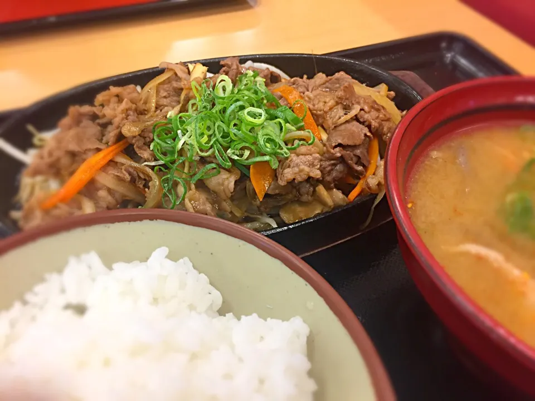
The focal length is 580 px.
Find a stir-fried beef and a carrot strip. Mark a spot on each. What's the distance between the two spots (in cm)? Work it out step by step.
Stir-fried beef: pixel (229, 182), depth ≈ 28.2 cm
Carrot strip: pixel (84, 175), depth ≈ 27.6 cm
Offset across the image ≈ 6.9 cm
Depth offset = 28.2 - 27.6 = 0.6 cm
Total distance = sqrt(offset across the image^2 + depth offset^2) = sqrt(6.9^2 + 0.6^2) = 6.9 cm
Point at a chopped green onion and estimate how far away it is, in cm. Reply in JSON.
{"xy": [223, 133], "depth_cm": 28.7}
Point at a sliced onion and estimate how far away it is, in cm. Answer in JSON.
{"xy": [153, 184], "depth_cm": 28.5}
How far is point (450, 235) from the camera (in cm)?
23.9
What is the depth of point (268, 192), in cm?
28.6
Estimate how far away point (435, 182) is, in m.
0.256
